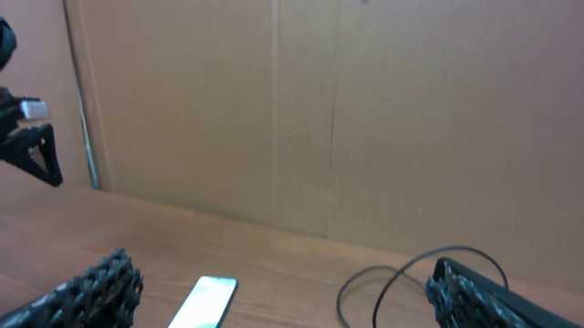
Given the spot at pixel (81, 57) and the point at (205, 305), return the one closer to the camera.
the point at (205, 305)
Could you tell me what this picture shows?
A robot gripper's dark fingers reach in over a brown surface with a pale flat rectangular object on it, a black cable loops on the right, and a tan panelled wall stands behind.
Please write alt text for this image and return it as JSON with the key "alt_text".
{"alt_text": "Gripper's view of a brown surface with a pale rectangular object, a curved black cable and a plain tan wall behind"}
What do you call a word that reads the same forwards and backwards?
A palindrome
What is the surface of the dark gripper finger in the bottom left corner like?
It is covered in rows of small raised bumps.
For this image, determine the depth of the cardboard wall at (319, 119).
649 mm
